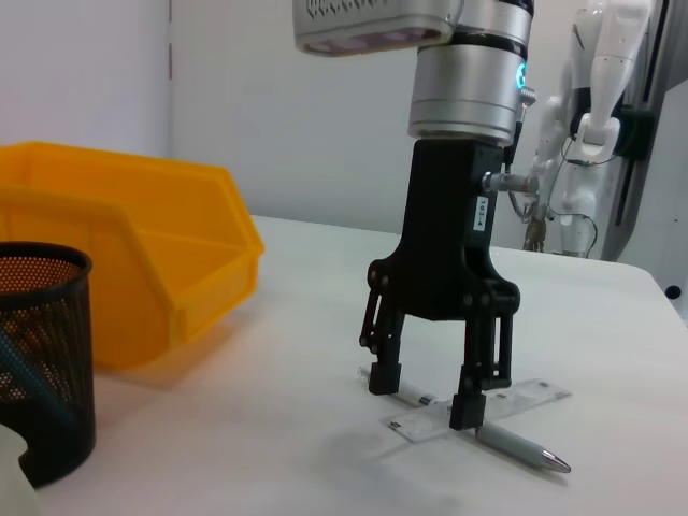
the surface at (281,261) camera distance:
680 mm
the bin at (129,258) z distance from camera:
396 mm
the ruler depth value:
436 mm
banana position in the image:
Banana not found
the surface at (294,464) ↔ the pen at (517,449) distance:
127 mm
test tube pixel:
Test tube not visible
